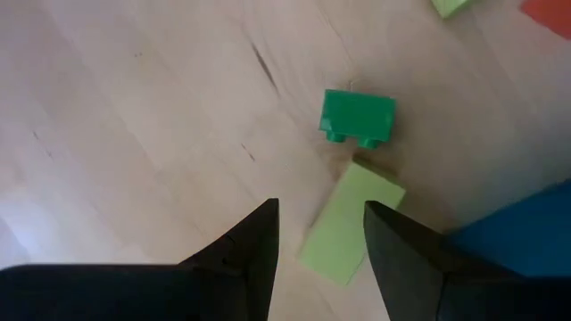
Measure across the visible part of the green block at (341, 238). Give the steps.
Physical size ≈ 6.2 cm
Edge pixels: (320, 273), (379, 176)
Size in pixels = √((379 - 320)² + (273 - 176)²) = 114 px
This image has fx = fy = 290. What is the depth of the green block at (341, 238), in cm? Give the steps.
Distance from the camera = focal length × physical size / size in pixels = 290 × 6.2 / 114 = 15.8 cm
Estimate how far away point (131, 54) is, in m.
0.18
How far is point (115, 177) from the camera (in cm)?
19.9
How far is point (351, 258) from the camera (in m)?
0.15
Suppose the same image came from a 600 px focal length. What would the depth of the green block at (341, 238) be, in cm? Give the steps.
Distance from the camera = focal length × physical size / size in pixels = 600 × 6.2 / 114 = 32.6 cm
